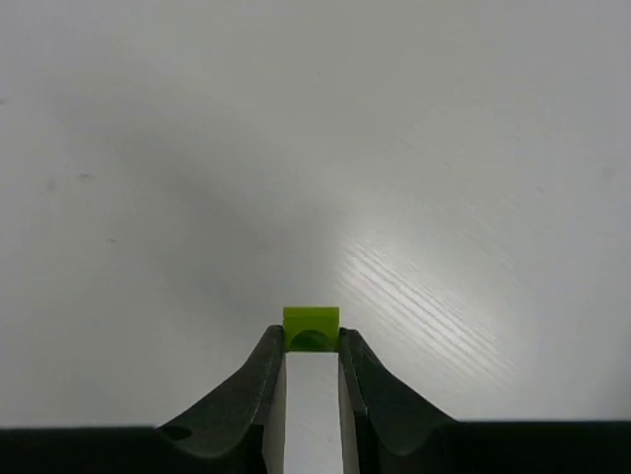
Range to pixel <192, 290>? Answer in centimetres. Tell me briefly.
Around 31.3 cm.
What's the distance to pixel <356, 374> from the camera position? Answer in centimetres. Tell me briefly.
10.2 cm or so.
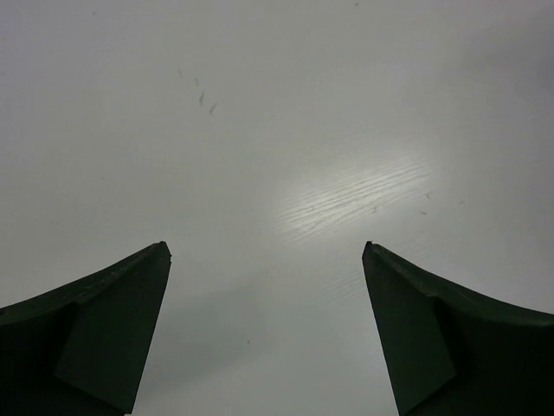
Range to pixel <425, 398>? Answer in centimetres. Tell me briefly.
Around 8.8 cm.
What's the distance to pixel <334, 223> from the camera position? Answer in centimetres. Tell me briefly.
38.4 cm or so.
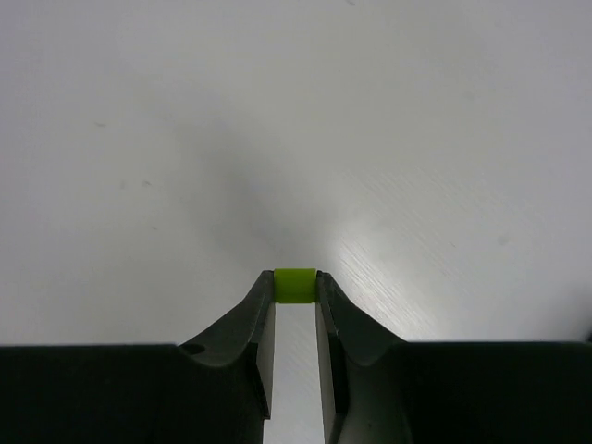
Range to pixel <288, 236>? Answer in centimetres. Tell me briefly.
Around 33.1 cm.
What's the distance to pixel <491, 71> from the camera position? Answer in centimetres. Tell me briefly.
32.8 cm or so.
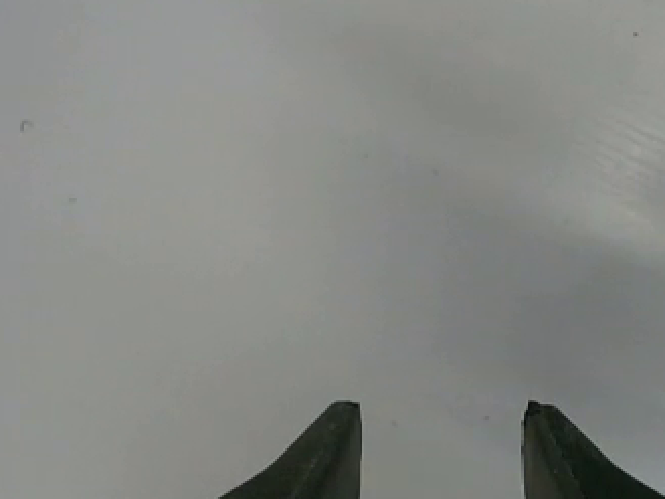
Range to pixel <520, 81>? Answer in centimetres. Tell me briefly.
Around 30.8 cm.
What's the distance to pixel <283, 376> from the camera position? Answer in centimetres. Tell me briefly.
36.1 cm or so.
